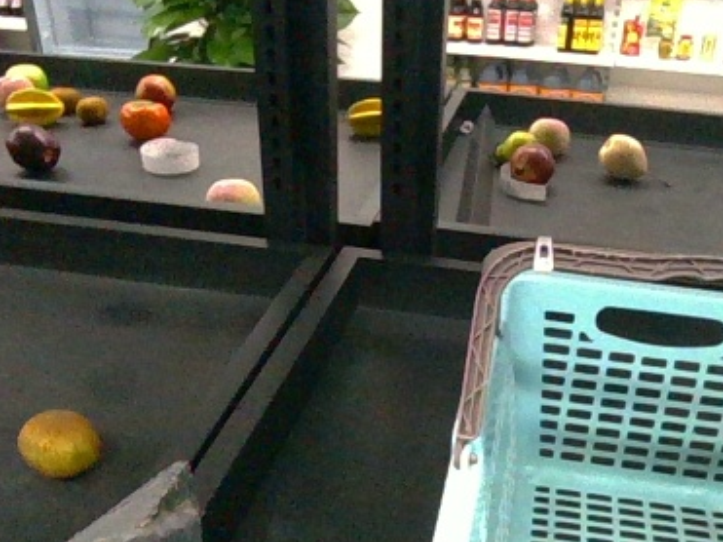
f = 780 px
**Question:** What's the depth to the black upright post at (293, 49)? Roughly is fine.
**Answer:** approx. 0.90 m

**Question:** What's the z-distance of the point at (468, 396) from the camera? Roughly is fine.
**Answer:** approx. 0.42 m

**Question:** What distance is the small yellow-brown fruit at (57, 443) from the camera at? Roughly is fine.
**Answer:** approx. 0.70 m

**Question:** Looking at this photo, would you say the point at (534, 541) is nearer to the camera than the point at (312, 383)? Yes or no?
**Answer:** yes

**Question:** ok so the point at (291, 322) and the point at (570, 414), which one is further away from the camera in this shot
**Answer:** the point at (291, 322)

